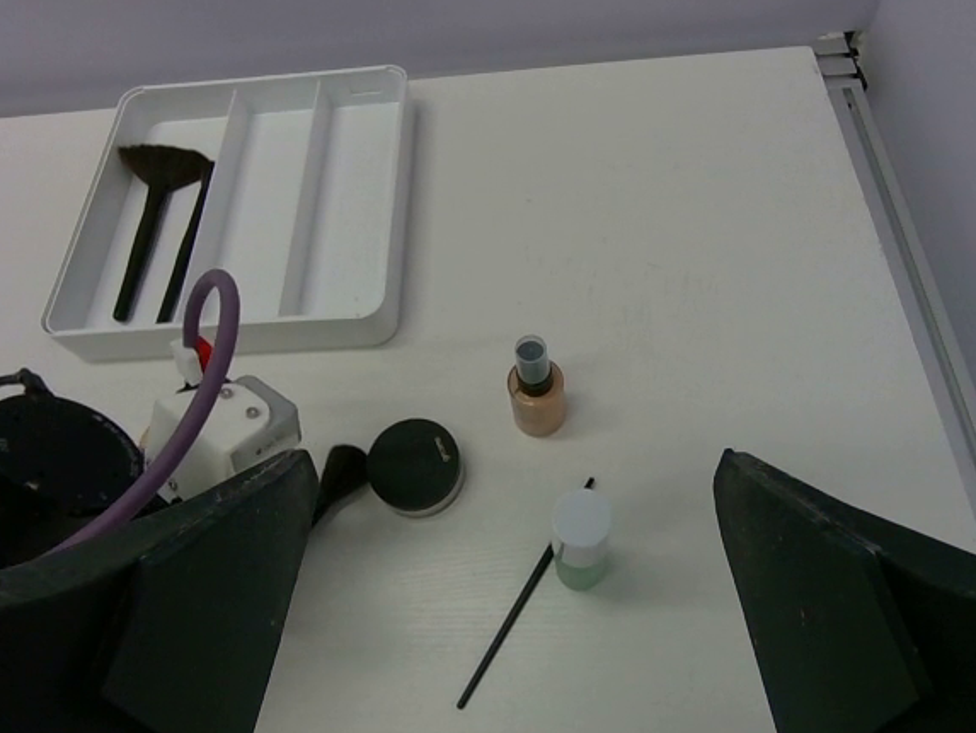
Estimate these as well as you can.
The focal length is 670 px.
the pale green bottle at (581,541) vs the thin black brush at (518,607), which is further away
The thin black brush, I'd say.

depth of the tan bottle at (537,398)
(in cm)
Looks like 42.5 centimetres.

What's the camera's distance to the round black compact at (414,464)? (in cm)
It's roughly 44.3 centimetres from the lens.

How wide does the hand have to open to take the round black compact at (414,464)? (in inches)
2.7 inches, roughly.

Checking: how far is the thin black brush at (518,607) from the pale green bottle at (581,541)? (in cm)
Somewhere around 12.1 centimetres.

